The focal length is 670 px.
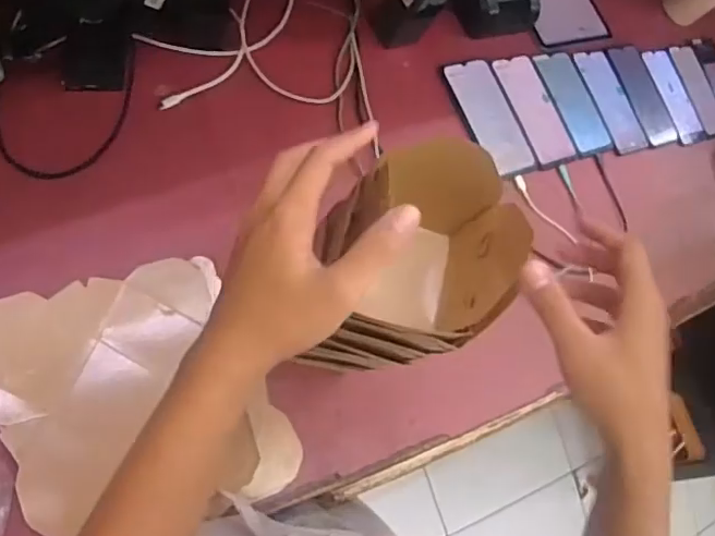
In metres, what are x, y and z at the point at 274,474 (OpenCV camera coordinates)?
(-0.081, 0.205, 0.641)

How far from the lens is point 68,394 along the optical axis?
58.9 cm

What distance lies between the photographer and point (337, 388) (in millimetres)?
687

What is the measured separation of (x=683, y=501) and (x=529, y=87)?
1.469 metres

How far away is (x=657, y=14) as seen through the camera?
104.1 centimetres

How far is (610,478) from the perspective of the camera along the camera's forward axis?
0.371 meters

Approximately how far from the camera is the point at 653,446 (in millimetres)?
357

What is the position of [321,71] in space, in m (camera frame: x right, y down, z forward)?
(-0.041, -0.240, 0.795)

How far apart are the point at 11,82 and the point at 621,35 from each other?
88.5 cm

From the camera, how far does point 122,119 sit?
27.41 inches

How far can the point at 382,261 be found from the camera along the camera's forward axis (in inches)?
14.10

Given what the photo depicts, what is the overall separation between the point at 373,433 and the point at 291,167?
38.9 cm

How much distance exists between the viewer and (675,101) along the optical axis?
3.218ft

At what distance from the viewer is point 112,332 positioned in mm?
618

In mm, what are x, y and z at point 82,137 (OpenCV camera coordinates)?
(-294, -147, 676)
